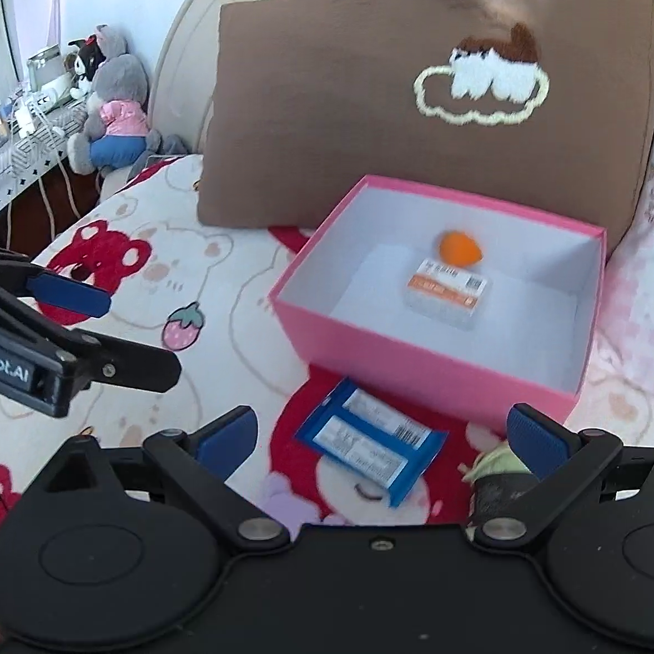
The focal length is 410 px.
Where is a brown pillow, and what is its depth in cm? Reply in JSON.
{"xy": [431, 116], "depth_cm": 39.7}
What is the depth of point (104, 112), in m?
0.80
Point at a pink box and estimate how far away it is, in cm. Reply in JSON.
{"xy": [419, 355], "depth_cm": 30.9}
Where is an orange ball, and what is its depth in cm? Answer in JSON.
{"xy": [460, 249], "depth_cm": 44.3}
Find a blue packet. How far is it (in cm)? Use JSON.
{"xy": [372, 445], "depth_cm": 34.1}
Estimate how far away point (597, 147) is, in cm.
33.8
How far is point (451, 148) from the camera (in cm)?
40.3
